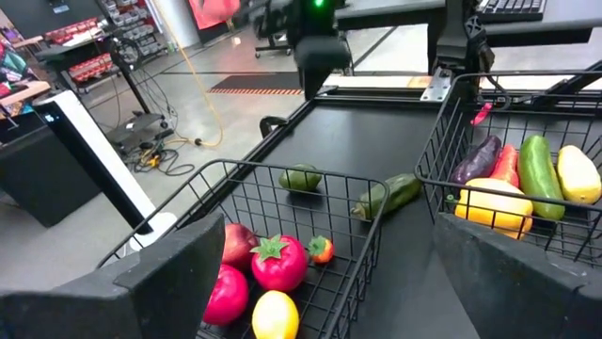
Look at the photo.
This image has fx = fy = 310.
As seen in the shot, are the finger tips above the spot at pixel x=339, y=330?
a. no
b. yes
b
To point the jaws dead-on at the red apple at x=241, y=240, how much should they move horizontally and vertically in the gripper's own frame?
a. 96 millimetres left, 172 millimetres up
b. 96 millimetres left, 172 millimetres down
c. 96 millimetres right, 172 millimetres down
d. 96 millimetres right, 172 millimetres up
b
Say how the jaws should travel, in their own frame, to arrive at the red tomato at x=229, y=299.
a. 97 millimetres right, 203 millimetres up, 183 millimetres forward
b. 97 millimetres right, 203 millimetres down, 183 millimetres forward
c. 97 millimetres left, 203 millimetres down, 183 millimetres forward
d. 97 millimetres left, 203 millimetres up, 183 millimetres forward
c
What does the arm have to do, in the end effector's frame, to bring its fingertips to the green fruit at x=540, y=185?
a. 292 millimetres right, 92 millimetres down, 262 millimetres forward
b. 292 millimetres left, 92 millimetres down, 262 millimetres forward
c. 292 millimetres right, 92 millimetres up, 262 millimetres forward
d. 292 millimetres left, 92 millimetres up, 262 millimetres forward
a
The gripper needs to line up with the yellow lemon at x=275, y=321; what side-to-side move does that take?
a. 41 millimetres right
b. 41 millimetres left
b
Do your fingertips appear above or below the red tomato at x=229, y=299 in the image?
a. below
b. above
b
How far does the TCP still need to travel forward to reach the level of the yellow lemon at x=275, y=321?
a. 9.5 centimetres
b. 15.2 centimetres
b
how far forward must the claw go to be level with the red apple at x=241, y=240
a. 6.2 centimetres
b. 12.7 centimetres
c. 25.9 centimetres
c
